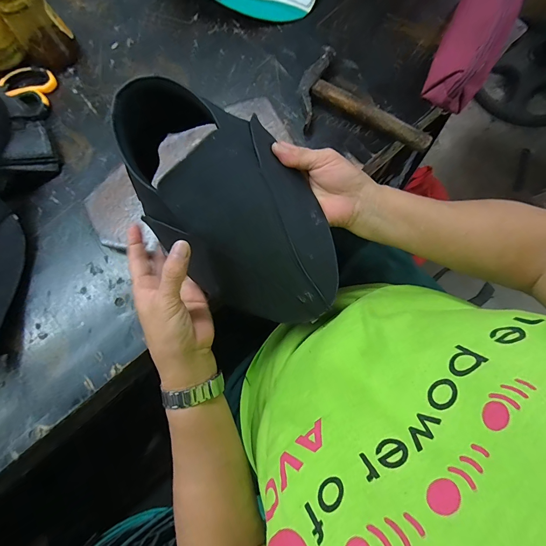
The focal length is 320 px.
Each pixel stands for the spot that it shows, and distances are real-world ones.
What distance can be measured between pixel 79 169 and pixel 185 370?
1.041ft

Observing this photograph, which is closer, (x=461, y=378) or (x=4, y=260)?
(x=461, y=378)

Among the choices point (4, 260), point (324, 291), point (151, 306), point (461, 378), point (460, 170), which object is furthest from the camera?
point (460, 170)

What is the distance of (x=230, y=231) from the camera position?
305mm

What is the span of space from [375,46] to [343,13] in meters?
0.070

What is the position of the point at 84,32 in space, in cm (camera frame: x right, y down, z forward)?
(-27.6, -35.2, 46.4)

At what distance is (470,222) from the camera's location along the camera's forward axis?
0.316 m

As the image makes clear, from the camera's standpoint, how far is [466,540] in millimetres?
153

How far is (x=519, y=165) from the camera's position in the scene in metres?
1.186

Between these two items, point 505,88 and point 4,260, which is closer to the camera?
point 4,260

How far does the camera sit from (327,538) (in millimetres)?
184

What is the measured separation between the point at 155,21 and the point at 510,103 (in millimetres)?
1389

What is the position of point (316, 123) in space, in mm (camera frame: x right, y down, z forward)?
(59, -202, 430)

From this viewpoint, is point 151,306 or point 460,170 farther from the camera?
point 460,170

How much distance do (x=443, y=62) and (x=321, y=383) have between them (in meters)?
0.436

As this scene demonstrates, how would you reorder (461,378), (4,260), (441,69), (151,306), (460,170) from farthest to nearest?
(460,170) → (441,69) → (4,260) → (151,306) → (461,378)

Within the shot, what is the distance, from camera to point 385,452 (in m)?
0.205

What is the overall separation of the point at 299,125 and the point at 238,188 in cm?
19.0

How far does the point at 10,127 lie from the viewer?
1.275 feet

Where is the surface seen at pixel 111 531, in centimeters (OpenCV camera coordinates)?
(-25.4, 40.8, 50.0)

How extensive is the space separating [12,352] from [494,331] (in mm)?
489

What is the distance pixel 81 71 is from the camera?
454 mm

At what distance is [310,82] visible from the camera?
0.420 metres
